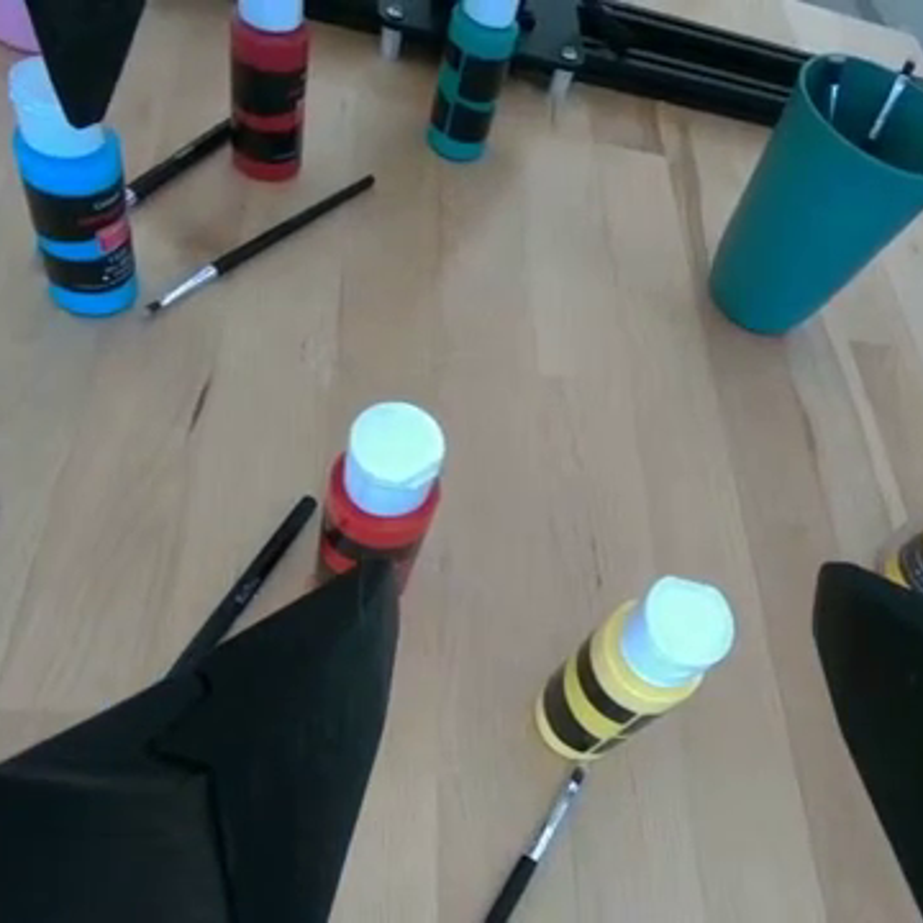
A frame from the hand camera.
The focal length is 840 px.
Which appears later when sweeping across the photo from right to left, the red bottle at (383, 501) or the yellow bottle at (644, 670)? Format: JSON -> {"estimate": "the red bottle"}
If the image is given a quarter turn counterclockwise, would the yellow bottle at (644, 670) end up above or below the red bottle at (383, 501)? Format: JSON -> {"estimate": "above"}
If this image were a map with north pointing down, which of the yellow bottle at (644, 670) or the red bottle at (383, 501) would lie further north? Format: JSON -> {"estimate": "the yellow bottle"}
If y counts upward from the bottom of the image, does min(y of the yellow bottle at (644, 670), y of the red bottle at (383, 501)) equal the y of the yellow bottle at (644, 670)? Format: JSON -> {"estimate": "yes"}
